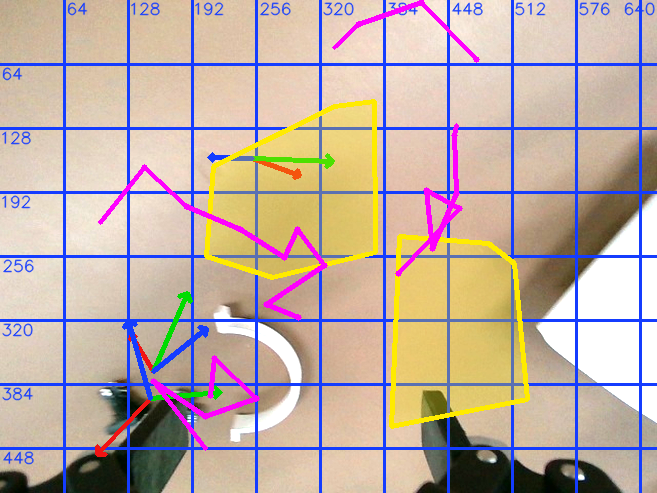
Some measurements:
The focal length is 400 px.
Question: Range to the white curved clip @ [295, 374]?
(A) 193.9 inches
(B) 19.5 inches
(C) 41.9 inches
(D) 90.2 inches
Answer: (B) 19.5 inches

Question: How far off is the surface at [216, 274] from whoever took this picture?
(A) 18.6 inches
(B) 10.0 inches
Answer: (A) 18.6 inches

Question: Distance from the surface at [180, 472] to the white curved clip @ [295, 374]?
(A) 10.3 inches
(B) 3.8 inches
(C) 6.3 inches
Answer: (A) 10.3 inches

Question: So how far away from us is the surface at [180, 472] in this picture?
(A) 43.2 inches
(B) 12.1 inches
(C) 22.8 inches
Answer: (C) 22.8 inches

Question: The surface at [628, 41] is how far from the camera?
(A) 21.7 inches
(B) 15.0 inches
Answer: (B) 15.0 inches

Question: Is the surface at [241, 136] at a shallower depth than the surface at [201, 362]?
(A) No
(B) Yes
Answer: (B) Yes

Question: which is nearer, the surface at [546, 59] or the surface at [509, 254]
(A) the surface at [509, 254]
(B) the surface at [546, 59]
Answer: (B) the surface at [546, 59]

